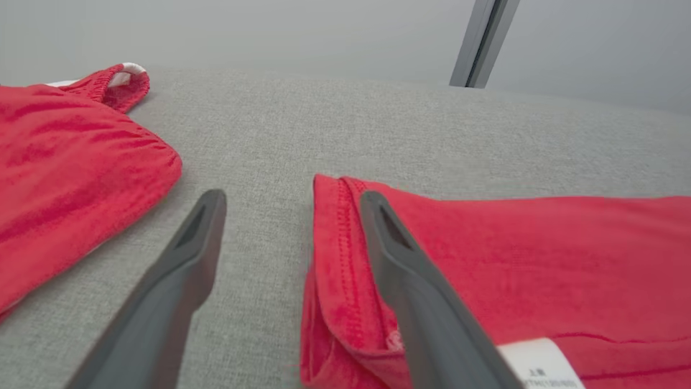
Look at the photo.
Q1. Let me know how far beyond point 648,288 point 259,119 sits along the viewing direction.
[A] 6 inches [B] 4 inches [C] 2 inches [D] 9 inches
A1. B

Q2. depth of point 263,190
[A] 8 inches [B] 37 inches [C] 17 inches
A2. A

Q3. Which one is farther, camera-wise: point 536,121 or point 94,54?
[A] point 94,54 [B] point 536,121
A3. A

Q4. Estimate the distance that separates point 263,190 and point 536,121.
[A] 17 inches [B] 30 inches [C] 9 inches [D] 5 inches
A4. C

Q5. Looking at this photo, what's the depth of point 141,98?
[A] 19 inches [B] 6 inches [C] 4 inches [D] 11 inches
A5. D

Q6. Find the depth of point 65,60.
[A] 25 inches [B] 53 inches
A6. A

